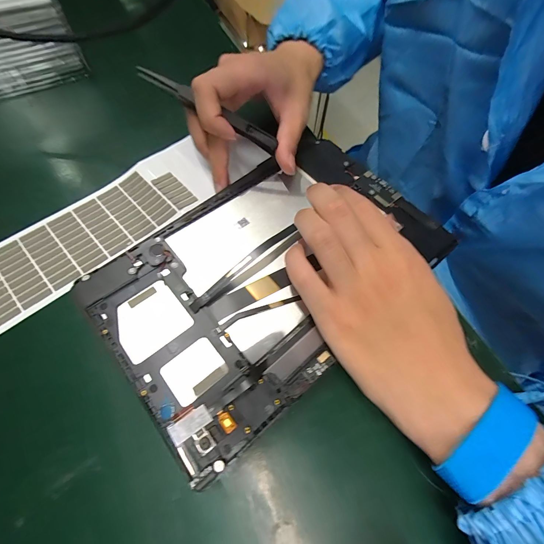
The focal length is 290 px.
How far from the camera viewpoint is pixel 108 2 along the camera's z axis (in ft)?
2.213

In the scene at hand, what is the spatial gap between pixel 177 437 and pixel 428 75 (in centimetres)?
30.9

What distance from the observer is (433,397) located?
14.8 centimetres

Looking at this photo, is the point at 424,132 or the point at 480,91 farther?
the point at 424,132

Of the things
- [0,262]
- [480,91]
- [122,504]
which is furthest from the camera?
[0,262]

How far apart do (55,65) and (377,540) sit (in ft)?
1.596

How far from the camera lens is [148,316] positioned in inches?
7.36

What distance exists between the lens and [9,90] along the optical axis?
302 millimetres

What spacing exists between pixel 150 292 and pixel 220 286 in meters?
0.047

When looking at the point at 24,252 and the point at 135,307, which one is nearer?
the point at 135,307

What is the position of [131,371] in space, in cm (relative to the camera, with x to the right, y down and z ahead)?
(-8.2, 5.8, 16.9)

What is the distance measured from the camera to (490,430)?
0.135 m

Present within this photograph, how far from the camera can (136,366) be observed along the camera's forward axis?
17.0 centimetres

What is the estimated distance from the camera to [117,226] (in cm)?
23.4

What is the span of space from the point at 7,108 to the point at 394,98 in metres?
0.408

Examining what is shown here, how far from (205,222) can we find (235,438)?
0.487ft

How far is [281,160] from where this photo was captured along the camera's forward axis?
22.7 cm

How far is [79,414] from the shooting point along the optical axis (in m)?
0.170

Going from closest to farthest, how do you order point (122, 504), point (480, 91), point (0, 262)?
point (122, 504) < point (480, 91) < point (0, 262)

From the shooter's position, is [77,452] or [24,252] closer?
[77,452]

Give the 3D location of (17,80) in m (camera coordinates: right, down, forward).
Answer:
(-0.267, -0.200, 0.300)

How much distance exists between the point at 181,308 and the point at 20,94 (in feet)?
1.074

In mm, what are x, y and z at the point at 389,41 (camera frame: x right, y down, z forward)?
(101, -200, 249)
